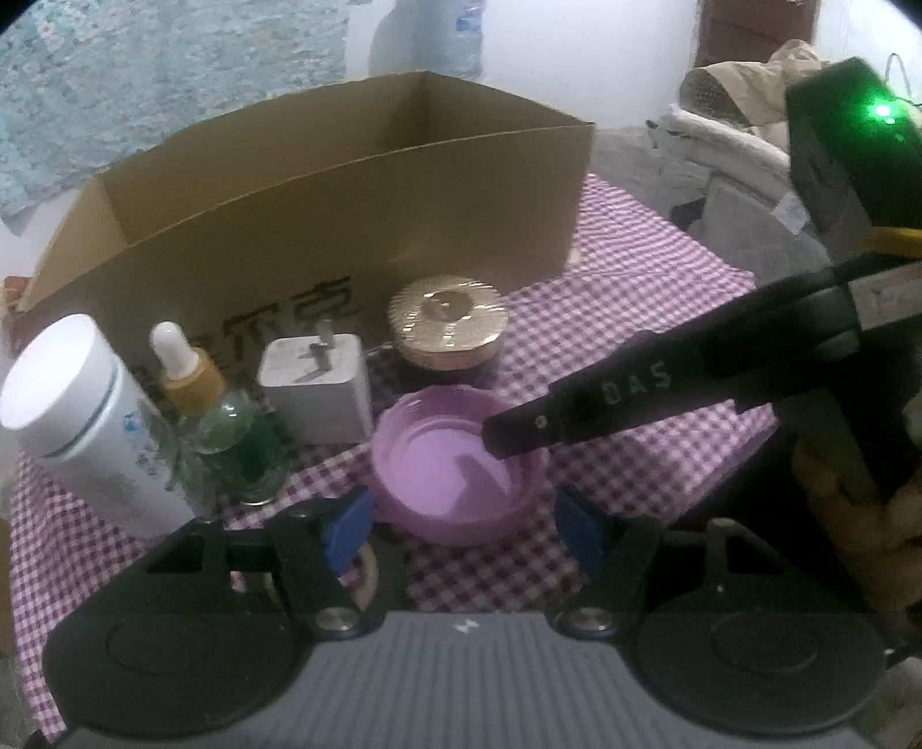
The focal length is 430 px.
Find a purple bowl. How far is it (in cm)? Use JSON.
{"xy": [437, 482], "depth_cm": 18.4}
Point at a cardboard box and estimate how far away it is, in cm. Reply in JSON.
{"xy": [276, 214], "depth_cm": 15.5}
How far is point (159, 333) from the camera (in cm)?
11.4
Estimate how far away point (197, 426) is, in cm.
13.7
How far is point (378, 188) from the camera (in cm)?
17.4
